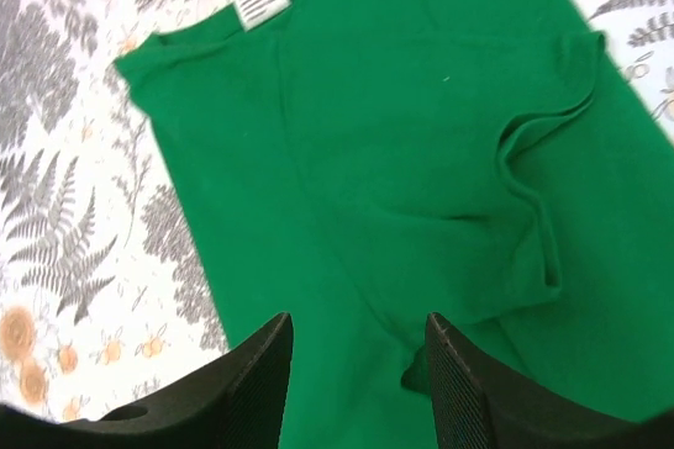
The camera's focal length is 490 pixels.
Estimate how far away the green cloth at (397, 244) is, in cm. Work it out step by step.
Real size ≈ 24.4 cm
Edge pixels: (218, 310), (669, 145)
Apparent size = sqrt((669 - 218)^2 + (310 - 145)^2) = 480 px
Depth = focal length * real size / apparent size = 490 * 24.4 / 480 = 24.9 cm
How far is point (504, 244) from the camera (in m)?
0.228
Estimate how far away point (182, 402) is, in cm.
8.0
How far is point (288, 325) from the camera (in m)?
0.141
